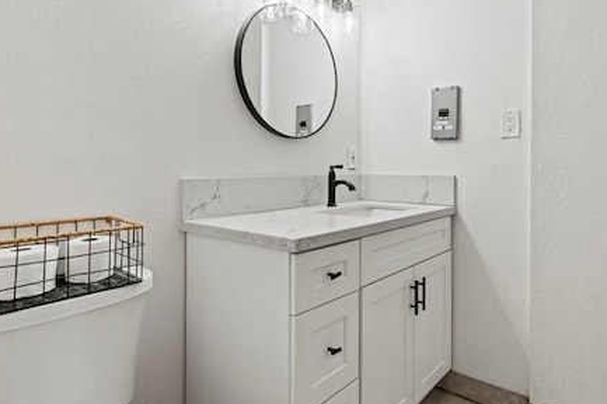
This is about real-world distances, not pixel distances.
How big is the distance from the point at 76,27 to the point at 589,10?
1791 millimetres

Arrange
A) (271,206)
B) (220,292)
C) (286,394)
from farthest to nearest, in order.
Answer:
(271,206) > (220,292) > (286,394)

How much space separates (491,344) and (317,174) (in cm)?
113

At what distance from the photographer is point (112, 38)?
133 cm

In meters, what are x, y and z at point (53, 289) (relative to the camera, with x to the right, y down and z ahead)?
(-0.59, 0.21, 1.10)

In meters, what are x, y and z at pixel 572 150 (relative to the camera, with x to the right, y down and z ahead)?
(1.07, -0.20, 1.50)

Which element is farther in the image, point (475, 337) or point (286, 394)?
point (475, 337)

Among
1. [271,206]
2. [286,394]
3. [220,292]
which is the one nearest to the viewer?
[286,394]

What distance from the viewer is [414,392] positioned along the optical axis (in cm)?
163

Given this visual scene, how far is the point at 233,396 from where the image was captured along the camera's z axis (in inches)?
52.5

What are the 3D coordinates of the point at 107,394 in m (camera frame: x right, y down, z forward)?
(-0.48, 0.48, 1.14)

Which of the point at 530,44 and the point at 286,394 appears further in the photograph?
the point at 530,44

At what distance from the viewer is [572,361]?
5.11 feet

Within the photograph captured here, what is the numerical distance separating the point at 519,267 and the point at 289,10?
151 cm

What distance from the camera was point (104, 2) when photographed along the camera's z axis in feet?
4.30

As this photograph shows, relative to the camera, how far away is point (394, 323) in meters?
1.51

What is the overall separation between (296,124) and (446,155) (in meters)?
0.74

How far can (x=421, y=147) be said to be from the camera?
6.67ft

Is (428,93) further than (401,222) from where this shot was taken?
Yes

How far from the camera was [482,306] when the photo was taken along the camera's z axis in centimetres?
184

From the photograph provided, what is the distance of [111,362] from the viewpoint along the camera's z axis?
1.14 metres

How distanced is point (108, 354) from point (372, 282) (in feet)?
2.54

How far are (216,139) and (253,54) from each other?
15.3 inches
